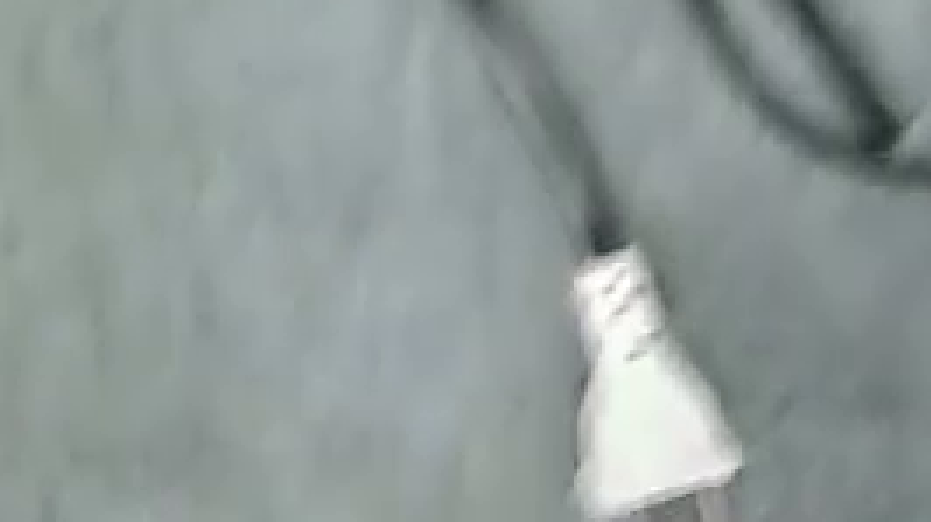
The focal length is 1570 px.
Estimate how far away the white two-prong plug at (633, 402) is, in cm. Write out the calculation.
Physical size ≈ 2.2 cm
Edges: (581, 403), (717, 401)
Size in the image = √((717 − 581)² + (403 − 401)²) = 136 px
Depth = focal length × physical size / size in the image = 1570 × 2.2 / 136 = 25.4 cm
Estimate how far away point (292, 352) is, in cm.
25.0
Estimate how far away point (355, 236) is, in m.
0.25
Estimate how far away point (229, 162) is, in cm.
24.3
